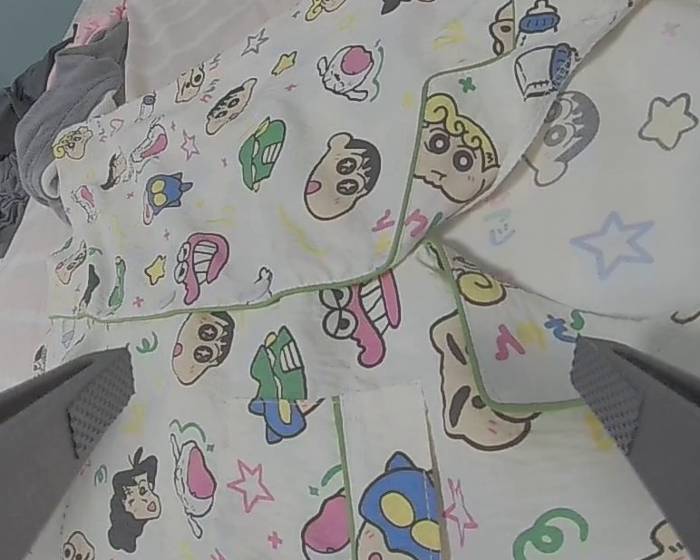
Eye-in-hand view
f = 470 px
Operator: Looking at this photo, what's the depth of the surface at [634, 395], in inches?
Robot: 3.2in
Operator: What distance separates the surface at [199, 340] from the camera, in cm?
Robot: 27.3cm
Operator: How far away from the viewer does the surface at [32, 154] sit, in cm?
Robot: 47.2cm
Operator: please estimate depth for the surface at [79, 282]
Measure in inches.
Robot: 16.2in
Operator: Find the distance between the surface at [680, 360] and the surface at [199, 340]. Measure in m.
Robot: 0.234m
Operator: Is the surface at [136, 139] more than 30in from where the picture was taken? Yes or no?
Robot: no
